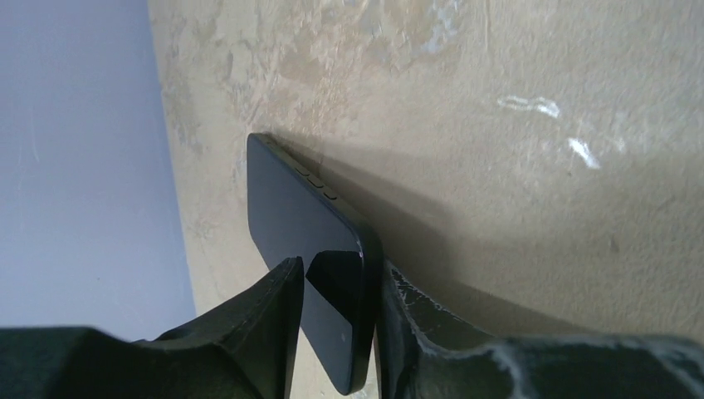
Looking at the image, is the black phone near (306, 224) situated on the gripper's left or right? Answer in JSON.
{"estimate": "left"}

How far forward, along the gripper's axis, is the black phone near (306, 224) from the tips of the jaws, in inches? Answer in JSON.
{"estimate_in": 0.6}

